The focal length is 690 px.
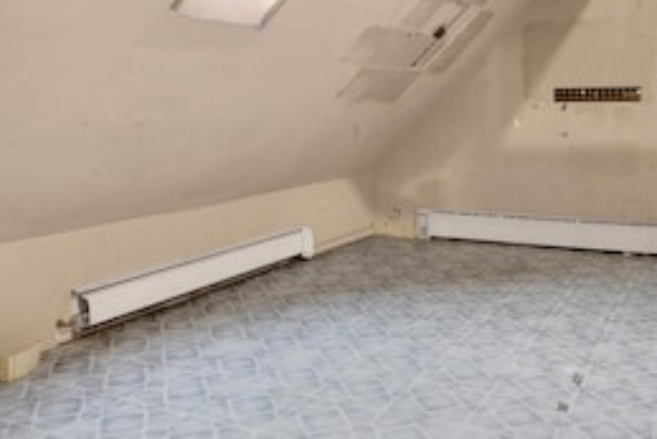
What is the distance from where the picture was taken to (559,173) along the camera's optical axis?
209 inches

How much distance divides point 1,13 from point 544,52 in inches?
162

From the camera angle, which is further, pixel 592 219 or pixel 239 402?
pixel 592 219

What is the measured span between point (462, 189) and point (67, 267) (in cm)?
317

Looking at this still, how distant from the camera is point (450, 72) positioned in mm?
5330

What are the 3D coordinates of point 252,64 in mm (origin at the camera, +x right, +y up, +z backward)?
(-357, 781, -3409)

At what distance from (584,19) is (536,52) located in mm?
463

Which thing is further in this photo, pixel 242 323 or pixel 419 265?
pixel 419 265

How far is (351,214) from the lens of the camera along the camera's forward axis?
5.91 meters

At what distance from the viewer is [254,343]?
364 centimetres

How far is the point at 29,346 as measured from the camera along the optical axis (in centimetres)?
357

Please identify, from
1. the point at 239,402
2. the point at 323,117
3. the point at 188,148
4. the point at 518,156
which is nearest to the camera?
the point at 239,402

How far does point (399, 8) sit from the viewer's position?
3.83 meters

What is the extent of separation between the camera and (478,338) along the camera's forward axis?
11.5 ft

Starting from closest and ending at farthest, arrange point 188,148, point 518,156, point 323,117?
point 188,148, point 323,117, point 518,156

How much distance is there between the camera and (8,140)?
9.22ft

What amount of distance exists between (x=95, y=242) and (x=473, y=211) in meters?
3.04

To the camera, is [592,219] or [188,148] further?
[592,219]

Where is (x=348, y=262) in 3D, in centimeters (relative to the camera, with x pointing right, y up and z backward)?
(19, -28, -522)

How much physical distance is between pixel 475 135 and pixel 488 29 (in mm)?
941

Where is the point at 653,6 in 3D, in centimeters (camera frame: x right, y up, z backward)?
(247, 161, -472)

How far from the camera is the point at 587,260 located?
16.3 feet

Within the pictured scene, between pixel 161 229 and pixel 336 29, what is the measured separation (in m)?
1.56
